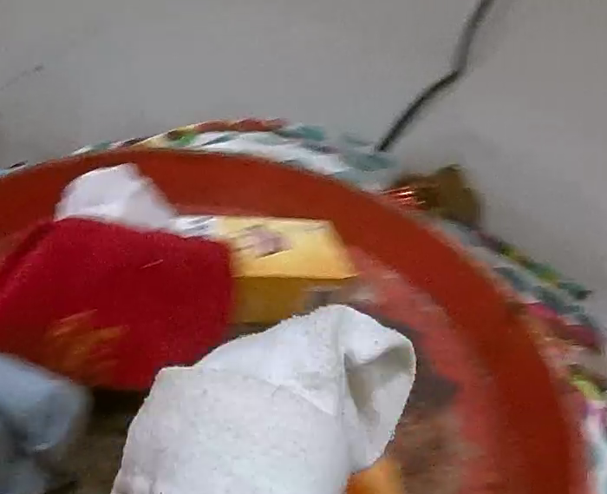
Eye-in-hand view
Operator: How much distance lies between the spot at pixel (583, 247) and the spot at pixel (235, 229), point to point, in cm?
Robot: About 27.6 centimeters.
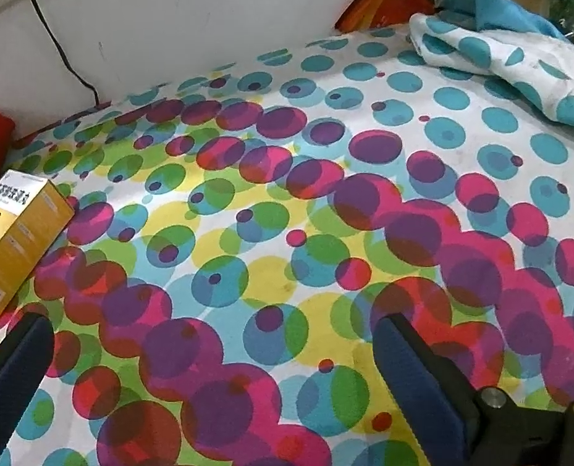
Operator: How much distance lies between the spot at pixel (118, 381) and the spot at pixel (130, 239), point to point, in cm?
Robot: About 7.4 centimeters.
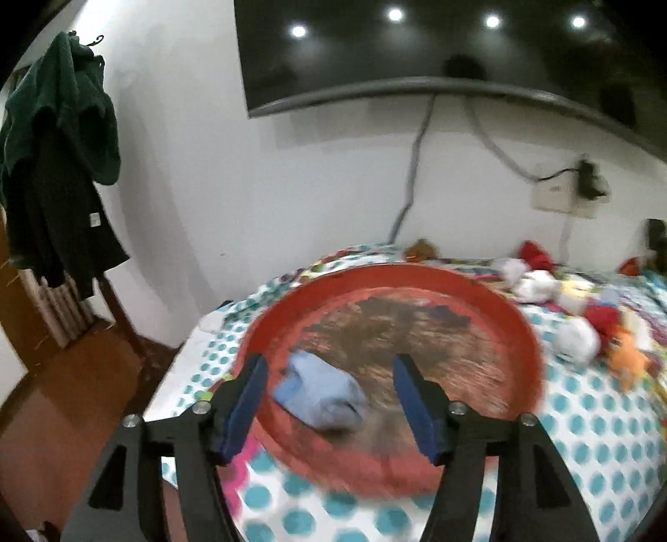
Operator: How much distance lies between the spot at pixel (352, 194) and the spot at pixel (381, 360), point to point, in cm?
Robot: About 33.1 centimeters.
